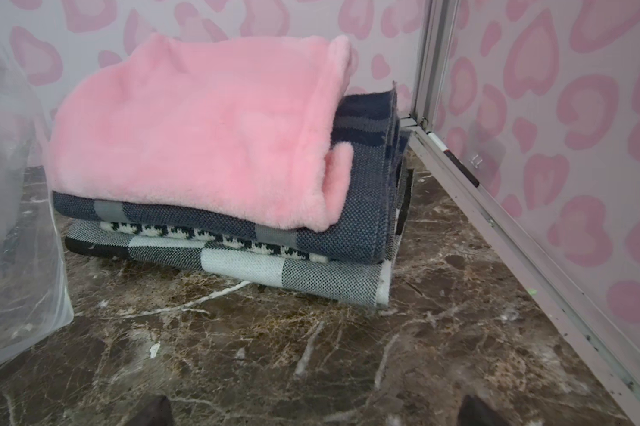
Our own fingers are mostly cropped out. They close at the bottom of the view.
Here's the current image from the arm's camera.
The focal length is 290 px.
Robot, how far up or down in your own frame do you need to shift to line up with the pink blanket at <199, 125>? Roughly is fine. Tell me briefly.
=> Around 3 inches up, I think.
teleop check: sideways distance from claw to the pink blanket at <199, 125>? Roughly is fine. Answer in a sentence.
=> I'd say 3 inches to the left.
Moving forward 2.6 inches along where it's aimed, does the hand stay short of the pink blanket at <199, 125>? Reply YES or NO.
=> YES
